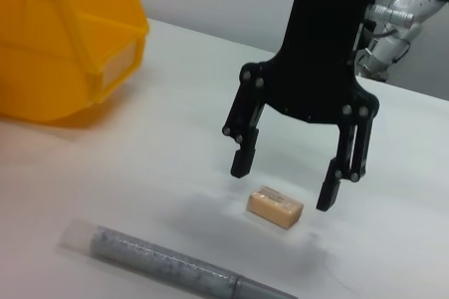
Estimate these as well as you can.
How wide is the tan eraser at x=279, y=209, so I know how far to open the claw?
1: 2 cm
2: 4 cm
1
How far does the tan eraser at x=279, y=209 extend at its longest?
1: 4 cm
2: 6 cm
1
How far from the camera would you say the grey glittery stick at x=166, y=265 is?
1: 103 cm
2: 58 cm
3: 18 cm
4: 32 cm
4
How far off is the grey glittery stick at x=166, y=265 from the tan eraser at x=279, y=209?
1: 43 cm
2: 5 cm
3: 10 cm
4: 21 cm
3
Depth of the tan eraser at x=279, y=209 from the viewer?
1: 26 cm
2: 40 cm
2
